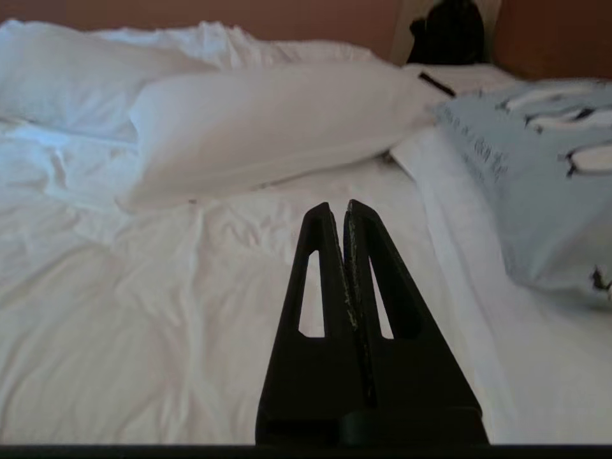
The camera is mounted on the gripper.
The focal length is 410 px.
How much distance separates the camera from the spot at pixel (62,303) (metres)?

0.506 m.

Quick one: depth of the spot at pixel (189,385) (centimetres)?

41.1 cm.

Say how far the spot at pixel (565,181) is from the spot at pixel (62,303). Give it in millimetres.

576 mm.

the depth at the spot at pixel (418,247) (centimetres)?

64.2 cm.

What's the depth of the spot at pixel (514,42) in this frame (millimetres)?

1479 mm.

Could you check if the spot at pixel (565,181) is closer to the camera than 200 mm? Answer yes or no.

No.

